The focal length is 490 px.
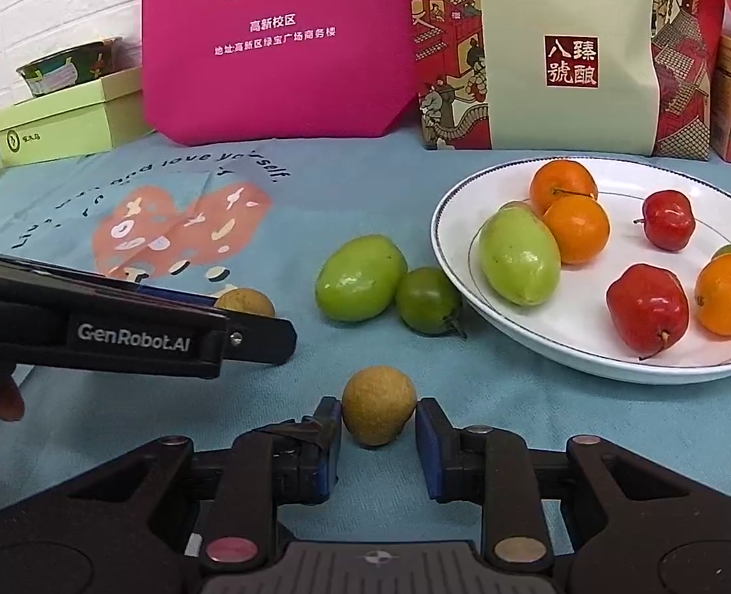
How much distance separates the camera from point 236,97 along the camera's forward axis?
1.441 ft

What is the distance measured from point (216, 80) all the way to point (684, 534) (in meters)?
0.49

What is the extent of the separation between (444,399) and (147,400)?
12.3 cm

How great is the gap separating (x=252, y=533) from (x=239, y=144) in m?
0.44

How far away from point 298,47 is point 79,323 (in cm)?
38.3

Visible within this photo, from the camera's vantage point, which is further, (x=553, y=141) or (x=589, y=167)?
(x=553, y=141)

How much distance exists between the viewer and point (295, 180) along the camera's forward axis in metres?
0.37

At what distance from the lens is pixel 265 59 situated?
0.42 meters

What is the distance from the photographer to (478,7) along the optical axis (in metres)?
0.32

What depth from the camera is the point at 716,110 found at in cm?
33.2

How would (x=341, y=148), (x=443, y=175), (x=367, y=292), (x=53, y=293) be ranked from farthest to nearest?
(x=341, y=148) > (x=443, y=175) > (x=367, y=292) > (x=53, y=293)

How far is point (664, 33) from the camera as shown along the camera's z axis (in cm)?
29.5

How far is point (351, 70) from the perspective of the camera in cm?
40.4

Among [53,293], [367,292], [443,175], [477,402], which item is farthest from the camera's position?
[443,175]

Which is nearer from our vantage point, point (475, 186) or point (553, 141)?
point (475, 186)

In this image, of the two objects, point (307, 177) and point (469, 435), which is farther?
point (307, 177)

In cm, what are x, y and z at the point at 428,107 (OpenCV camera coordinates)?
(5.2, -15.9, 38.8)

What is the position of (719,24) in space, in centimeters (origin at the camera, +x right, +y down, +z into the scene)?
(30.9, -23.9, 29.7)

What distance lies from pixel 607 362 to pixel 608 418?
0.02m

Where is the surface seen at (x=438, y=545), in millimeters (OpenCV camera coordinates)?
(9, 33, 59)

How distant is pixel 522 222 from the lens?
21.5 cm

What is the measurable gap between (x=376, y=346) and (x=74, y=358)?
0.441 ft

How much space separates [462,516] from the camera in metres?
0.14
